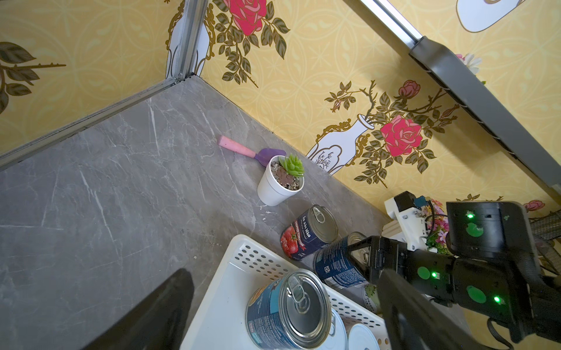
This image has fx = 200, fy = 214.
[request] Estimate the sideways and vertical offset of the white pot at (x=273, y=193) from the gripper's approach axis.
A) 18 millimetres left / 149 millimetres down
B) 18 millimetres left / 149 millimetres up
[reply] A) 18 millimetres left / 149 millimetres down
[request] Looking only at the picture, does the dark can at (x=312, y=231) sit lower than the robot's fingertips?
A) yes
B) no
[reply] B) no
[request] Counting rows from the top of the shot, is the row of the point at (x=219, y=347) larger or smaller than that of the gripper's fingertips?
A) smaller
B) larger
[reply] B) larger
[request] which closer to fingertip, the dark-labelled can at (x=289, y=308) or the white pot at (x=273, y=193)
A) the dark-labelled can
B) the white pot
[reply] A) the dark-labelled can
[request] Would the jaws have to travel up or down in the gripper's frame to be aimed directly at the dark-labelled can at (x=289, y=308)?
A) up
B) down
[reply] B) down
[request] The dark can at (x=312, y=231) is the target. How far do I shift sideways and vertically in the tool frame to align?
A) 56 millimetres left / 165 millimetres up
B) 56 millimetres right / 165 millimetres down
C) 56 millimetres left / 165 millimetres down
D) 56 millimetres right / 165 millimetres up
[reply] B) 56 millimetres right / 165 millimetres down
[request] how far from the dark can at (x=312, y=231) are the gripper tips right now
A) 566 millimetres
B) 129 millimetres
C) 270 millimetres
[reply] C) 270 millimetres
